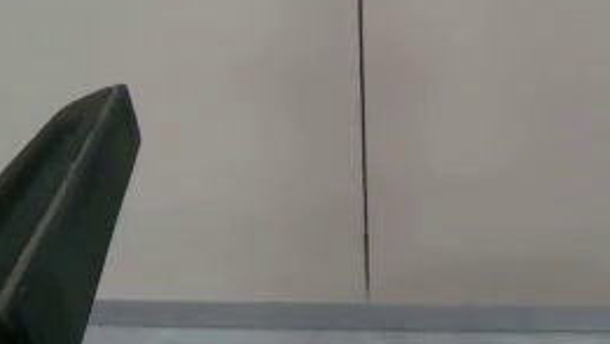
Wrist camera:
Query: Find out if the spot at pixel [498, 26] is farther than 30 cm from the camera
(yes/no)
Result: Yes
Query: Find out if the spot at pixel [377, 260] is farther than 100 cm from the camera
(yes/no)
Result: No
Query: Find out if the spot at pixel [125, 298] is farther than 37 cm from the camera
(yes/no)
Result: Yes
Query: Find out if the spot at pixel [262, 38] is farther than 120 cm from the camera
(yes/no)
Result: No
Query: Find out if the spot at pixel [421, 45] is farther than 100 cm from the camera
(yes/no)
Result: No
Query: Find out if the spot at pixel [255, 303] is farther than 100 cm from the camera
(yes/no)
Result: No
